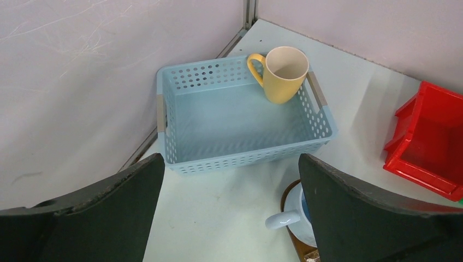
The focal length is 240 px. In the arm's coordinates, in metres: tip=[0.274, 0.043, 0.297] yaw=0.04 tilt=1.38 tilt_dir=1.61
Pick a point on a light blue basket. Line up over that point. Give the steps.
Light blue basket: at (225, 129)
Where the gripper would land: (234, 225)
Offset right in the image ≈ -0.018 m
Offset up in the image ≈ 0.185 m
Image right, in the arm's axes = (cos(yaw), sin(yaw)) = (cos(0.04), sin(0.04)) = (0.999, 0.040)
Image up, in the arm's axes = (-sin(yaw), cos(yaw)) = (-0.040, 0.999)
Move = offset right · image right + offset up · image up = -0.018 · (0.999, 0.040) + 0.185 · (-0.040, 0.999) = (-0.025, 0.184) m
Target = tip + move = (0.274, 0.043) + (-0.025, 0.184) = (0.249, 0.227) m
Distance to move = √((-0.025)² + 0.184²) = 0.186 m
Already lined up (within 0.02 m)? 0.186 ≥ 0.02, so no
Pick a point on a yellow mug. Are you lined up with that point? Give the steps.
Yellow mug: at (285, 63)
Where the gripper would land: (234, 225)
Offset right in the image ≈ 0.104 m
Offset up in the image ≈ 0.295 m
Image right, in the arm's axes = (cos(yaw), sin(yaw)) = (cos(0.04), sin(0.04)) = (0.999, 0.040)
Image up, in the arm's axes = (-sin(yaw), cos(yaw)) = (-0.040, 0.999)
Move = offset right · image right + offset up · image up = 0.104 · (0.999, 0.040) + 0.295 · (-0.040, 0.999) = (0.092, 0.299) m
Target = tip + move = (0.274, 0.043) + (0.092, 0.299) = (0.366, 0.342) m
Distance to move = √(0.092² + 0.299²) = 0.313 m
Lined up (within 0.02 m)? 0.313 ≥ 0.02, so no
